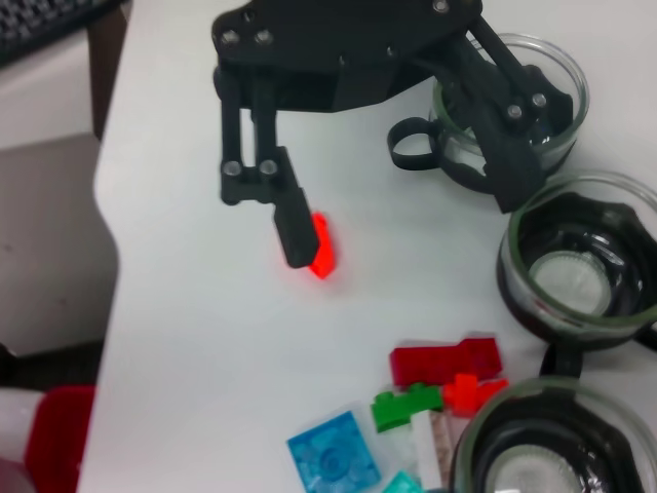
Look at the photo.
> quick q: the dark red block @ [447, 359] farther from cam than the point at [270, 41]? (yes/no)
Yes
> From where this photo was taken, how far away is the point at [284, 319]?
Around 30.6 cm
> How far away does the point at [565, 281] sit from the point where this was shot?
Around 30.5 cm
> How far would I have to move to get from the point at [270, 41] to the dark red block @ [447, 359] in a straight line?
Around 16.2 cm
